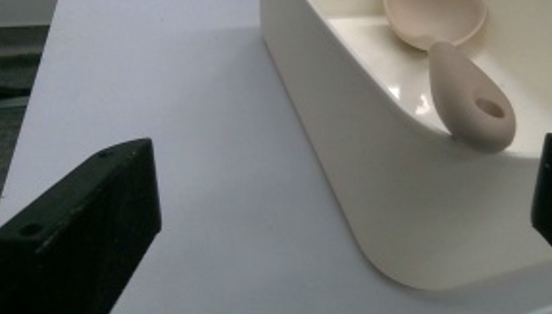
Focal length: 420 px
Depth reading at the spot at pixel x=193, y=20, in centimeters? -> 35.4
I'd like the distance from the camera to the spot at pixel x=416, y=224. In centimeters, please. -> 15.5
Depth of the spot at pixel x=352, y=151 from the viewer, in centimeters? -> 18.0
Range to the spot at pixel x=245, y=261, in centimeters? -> 19.9
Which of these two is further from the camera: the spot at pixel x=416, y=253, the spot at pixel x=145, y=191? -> spot at pixel x=416, y=253
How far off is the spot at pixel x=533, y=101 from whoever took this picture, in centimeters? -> 29.5
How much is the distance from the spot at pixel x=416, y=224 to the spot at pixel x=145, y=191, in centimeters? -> 10.4
